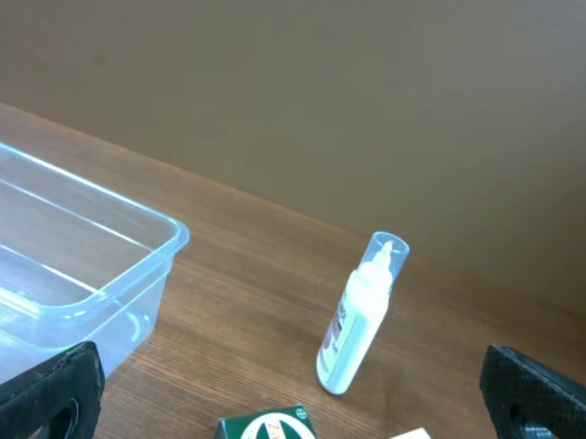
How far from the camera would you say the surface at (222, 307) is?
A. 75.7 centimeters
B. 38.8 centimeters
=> B
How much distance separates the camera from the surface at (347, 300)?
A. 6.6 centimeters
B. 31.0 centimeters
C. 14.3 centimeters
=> B
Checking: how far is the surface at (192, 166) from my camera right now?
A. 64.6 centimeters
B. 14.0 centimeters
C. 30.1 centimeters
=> A
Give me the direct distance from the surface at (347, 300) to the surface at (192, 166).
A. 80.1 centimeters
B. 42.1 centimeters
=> B
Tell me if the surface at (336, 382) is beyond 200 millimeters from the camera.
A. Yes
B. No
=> A
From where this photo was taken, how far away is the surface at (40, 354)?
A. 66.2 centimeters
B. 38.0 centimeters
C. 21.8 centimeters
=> C
